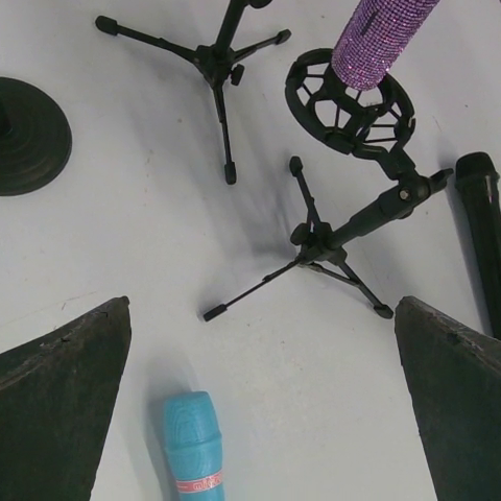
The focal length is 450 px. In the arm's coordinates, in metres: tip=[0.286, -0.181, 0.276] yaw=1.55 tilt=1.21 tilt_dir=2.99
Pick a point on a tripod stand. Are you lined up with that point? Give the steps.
Tripod stand: pixel (216, 60)
Going straight down, the gripper lands at: (164, 363)
Gap right in the image ≈ 0.027 m
Gap up in the image ≈ 0.292 m
Image right, in the arm's axes = (cos(yaw), sin(yaw)) = (cos(1.55), sin(1.55)) = (0.021, 1.000)
Image up, in the arm's axes = (-sin(yaw), cos(yaw)) = (-1.000, 0.021)
Move = gap right * image right + gap up * image up = 0.027 * (0.021, 1.000) + 0.292 * (-1.000, 0.021) = (-0.291, 0.033) m
New position = tip + move = (0.286, -0.181) + (-0.291, 0.033) = (-0.005, -0.148) m
Distance to move = sqrt((-0.291)^2 + 0.033^2) = 0.293 m
Lined up (within 0.02 m)? 0.293 >= 0.02, so no
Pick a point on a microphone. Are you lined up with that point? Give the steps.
Microphone: pixel (385, 23)
Going straight down, the gripper lands at: (164, 363)
Gap right in the image ≈ 0.084 m
Gap up in the image ≈ 0.174 m
Image right, in the arm's axes = (cos(yaw), sin(yaw)) = (cos(1.55), sin(1.55)) = (0.021, 1.000)
Image up, in the arm's axes = (-sin(yaw), cos(yaw)) = (-1.000, 0.021)
Move = gap right * image right + gap up * image up = 0.084 * (0.021, 1.000) + 0.174 * (-1.000, 0.021) = (-0.172, 0.088) m
New position = tip + move = (0.286, -0.181) + (-0.172, 0.088) = (0.114, -0.093) m
Distance to move = sqrt((-0.172)^2 + 0.088^2) = 0.193 m
Lined up (within 0.02 m)? 0.193 >= 0.02, so no
